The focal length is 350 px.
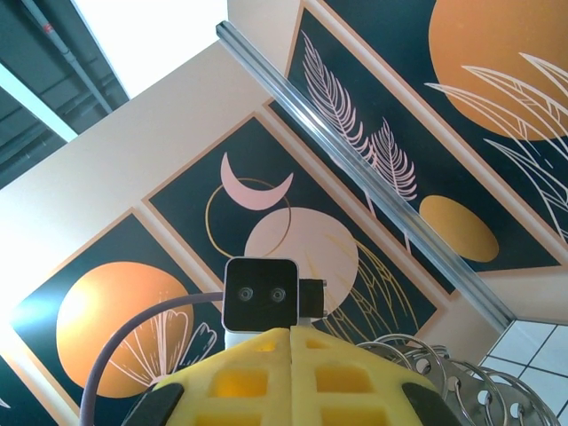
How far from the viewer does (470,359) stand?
0.765m

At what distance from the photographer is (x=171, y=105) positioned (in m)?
0.794

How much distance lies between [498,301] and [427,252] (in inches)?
7.22

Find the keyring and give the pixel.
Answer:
[436, 364]

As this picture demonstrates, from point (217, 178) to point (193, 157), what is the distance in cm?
7.2

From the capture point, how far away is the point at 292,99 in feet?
2.673

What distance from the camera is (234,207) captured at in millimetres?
772

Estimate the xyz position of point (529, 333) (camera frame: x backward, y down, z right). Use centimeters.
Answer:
(-66.7, 22.4, 47.2)

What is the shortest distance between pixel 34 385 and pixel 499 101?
2.969 feet

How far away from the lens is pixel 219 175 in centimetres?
78.1

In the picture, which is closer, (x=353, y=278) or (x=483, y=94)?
(x=483, y=94)

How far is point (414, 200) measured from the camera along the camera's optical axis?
0.755m

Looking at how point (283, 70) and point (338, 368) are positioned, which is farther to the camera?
point (283, 70)

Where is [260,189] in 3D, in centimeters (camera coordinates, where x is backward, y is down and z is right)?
(-78.8, -6.1, -5.2)

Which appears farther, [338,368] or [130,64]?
[130,64]

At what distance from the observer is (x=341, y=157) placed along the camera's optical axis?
80.5 centimetres

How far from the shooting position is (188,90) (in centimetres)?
80.6

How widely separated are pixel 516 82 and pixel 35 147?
274.7 centimetres
